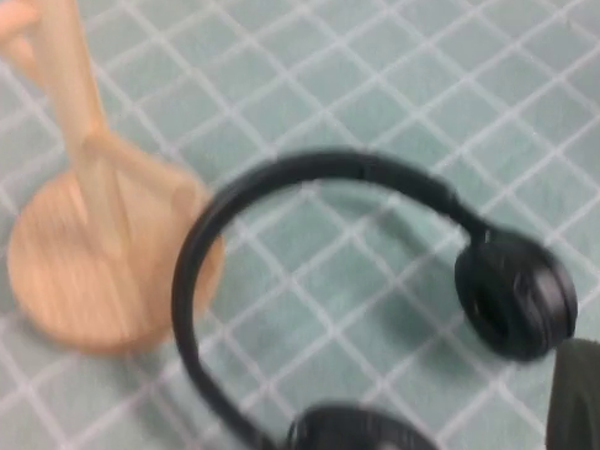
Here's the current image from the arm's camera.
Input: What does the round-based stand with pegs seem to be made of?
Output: Light-colored wood
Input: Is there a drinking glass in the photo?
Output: No, there isn't.
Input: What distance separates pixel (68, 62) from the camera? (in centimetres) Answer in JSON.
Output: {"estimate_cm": 28.7}
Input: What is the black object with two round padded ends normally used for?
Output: Listening to audio
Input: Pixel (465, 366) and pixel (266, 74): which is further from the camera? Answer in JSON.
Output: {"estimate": "pixel (266, 74)"}
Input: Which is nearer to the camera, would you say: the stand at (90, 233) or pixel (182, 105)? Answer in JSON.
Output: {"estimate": "stand at (90, 233)"}
